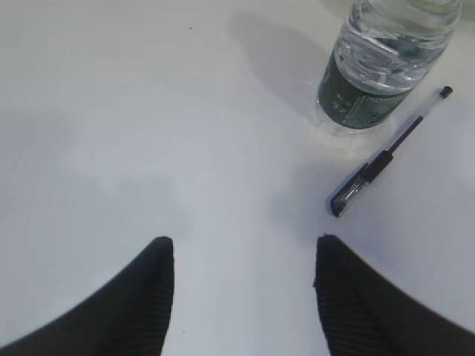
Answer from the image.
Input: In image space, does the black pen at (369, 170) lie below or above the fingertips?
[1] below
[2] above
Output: 2
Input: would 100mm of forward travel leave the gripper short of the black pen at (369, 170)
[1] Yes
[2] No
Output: 1
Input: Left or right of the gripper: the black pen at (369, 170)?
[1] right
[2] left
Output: 1
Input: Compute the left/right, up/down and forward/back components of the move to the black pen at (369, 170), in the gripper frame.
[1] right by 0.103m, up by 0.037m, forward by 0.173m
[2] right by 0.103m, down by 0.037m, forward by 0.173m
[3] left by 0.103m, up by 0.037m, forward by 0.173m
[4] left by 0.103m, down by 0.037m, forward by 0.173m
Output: 2
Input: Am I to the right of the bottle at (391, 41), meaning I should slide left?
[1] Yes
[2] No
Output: 2
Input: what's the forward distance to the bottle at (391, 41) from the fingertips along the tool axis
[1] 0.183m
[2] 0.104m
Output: 2
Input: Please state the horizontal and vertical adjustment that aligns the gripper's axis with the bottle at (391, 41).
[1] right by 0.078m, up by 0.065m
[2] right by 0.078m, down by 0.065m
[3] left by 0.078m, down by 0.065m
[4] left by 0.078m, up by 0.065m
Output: 1
